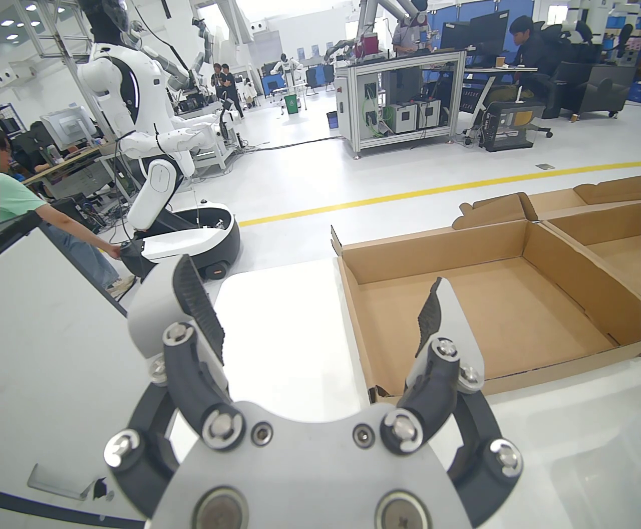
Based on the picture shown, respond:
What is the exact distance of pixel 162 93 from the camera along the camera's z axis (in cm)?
112.9

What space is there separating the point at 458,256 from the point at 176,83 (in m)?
3.828

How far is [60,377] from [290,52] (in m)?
6.613

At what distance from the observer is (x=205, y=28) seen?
126.75 inches

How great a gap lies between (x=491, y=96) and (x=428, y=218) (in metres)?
1.958

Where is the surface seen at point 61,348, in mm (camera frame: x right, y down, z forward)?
(-422, 136, 373)

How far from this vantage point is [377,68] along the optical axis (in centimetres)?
233.9

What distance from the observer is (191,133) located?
3.351 feet

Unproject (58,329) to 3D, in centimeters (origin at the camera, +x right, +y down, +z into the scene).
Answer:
(-42.8, 10.3, 37.5)

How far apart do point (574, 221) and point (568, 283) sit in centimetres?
13.0

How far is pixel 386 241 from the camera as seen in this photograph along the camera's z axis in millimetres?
397

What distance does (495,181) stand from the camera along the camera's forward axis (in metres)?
1.968

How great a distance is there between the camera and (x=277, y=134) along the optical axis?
4.292m

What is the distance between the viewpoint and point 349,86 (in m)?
2.444

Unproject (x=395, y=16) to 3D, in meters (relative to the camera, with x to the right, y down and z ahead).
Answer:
(0.972, -2.931, 2.576)

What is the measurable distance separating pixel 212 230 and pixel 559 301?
61.51 inches

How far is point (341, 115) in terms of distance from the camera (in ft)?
9.680

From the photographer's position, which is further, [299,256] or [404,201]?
[404,201]

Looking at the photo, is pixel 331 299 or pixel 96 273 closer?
pixel 331 299

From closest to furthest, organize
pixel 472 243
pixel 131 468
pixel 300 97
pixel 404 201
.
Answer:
pixel 131 468 → pixel 472 243 → pixel 404 201 → pixel 300 97

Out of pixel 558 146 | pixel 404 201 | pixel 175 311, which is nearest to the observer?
pixel 175 311

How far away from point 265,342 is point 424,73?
4260 millimetres

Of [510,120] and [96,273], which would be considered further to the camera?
[510,120]
